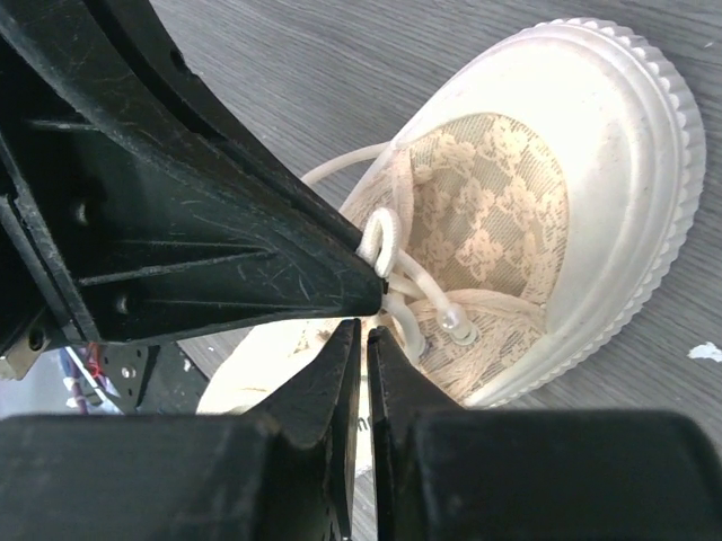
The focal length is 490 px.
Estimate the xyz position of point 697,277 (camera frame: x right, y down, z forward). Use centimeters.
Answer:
(10.8, 0.2, 15.3)

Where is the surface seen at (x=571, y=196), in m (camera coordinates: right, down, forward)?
(0.055, -0.019, 0.126)

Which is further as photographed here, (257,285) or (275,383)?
(275,383)

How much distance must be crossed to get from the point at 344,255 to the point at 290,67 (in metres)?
0.156

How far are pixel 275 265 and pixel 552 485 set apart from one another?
0.109m

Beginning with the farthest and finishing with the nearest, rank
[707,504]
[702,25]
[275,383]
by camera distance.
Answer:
[275,383], [702,25], [707,504]

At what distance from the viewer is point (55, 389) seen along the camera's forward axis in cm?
49.1

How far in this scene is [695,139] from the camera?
0.416 ft

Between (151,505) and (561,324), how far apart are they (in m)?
0.129

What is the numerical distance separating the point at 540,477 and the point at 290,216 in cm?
10.3

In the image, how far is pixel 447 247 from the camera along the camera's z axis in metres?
0.171

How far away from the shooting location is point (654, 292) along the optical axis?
161 mm

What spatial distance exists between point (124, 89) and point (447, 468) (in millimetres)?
102

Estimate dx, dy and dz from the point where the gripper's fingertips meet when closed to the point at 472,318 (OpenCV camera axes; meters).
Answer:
(0.035, -0.005, 0.004)

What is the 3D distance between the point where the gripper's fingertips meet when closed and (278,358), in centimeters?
5.1

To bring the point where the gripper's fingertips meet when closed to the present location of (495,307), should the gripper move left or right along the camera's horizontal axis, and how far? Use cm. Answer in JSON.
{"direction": "right", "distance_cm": 4.1}

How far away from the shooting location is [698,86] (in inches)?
5.77

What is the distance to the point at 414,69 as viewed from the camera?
20.6 cm

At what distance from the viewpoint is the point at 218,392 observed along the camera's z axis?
20.3cm

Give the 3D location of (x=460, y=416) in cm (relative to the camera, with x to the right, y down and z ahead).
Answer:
(0.7, 1.1, 3.5)

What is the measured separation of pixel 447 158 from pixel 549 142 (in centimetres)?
3.6

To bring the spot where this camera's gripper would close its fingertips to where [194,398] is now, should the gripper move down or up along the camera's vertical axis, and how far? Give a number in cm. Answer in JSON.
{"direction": "down", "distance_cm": 7.0}

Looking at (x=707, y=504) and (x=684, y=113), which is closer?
(x=707, y=504)

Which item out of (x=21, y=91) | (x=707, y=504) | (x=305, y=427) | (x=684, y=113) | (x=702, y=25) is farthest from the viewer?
(x=702, y=25)

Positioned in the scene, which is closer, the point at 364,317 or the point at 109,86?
the point at 109,86

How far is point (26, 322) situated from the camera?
0.121m

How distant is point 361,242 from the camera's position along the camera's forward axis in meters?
0.141
